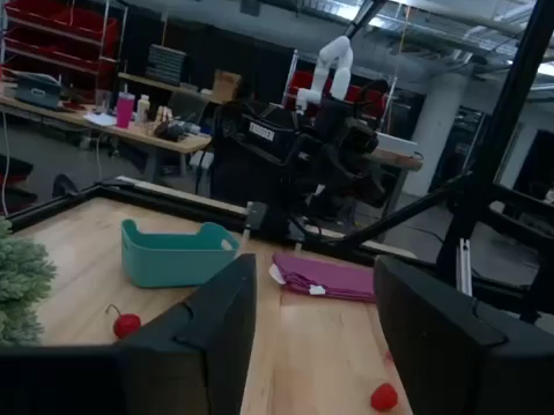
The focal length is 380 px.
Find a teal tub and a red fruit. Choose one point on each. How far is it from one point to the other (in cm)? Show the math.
Teal tub: pixel (167, 259), depth ~ 44.9 cm
Red fruit: pixel (385, 393), depth ~ 37.8 cm
Offset across the image ~ 27.4 cm
Depth offset = 44.9 - 37.8 = 7.1 cm
Straight-line distance = sqrt(offset across the image**2 + depth offset**2) = sqrt(27.4**2 + 7.1**2) = 28.3 cm
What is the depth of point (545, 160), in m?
4.482
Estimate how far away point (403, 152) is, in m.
2.420
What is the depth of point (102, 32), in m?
3.551
